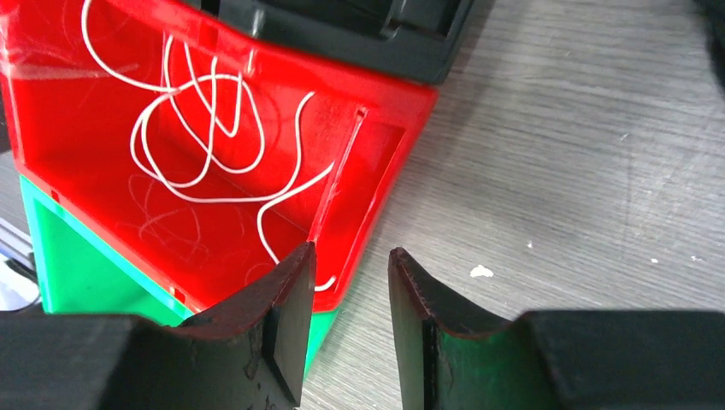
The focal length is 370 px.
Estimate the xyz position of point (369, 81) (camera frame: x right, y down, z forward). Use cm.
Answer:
(0.4, -4.1, 11.8)

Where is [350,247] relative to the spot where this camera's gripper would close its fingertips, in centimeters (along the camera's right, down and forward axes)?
(0.0, -0.2, 1.2)

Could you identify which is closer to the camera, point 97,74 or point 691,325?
point 691,325

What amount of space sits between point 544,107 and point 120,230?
0.642 ft

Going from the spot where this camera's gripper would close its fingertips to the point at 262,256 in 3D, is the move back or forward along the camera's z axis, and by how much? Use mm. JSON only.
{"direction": "forward", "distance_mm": 41}

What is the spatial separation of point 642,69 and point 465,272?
0.357 feet

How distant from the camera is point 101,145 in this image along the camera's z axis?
21.0cm

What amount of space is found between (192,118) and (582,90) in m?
0.205

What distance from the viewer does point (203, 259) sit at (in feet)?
0.579

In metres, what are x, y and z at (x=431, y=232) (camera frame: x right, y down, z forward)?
(0.037, 0.012, 0.186)

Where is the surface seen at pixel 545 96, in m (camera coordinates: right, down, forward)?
(0.072, -0.043, 0.141)

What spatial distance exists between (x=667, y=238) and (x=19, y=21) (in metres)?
0.278

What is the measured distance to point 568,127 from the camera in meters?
0.141

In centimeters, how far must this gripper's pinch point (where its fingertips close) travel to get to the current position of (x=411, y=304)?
6.4

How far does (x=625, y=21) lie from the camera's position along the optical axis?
12.2cm

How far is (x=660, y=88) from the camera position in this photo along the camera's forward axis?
0.409 ft

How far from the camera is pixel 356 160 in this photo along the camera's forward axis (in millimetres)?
141

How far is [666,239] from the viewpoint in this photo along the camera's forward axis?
14.0 centimetres

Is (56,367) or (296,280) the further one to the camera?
(296,280)

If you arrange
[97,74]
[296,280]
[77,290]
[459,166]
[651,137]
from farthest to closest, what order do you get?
[77,290] → [97,74] → [459,166] → [651,137] → [296,280]

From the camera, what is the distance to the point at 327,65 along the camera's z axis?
0.110 metres

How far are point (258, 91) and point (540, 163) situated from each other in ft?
0.467

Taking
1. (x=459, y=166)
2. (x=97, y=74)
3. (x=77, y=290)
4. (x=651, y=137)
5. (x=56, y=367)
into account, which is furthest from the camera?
(x=77, y=290)

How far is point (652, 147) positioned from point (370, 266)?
0.139 meters

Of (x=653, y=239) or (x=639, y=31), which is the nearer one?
(x=639, y=31)

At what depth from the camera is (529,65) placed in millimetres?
140

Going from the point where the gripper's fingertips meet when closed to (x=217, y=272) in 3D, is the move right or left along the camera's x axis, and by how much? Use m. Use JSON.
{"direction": "left", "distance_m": 0.063}
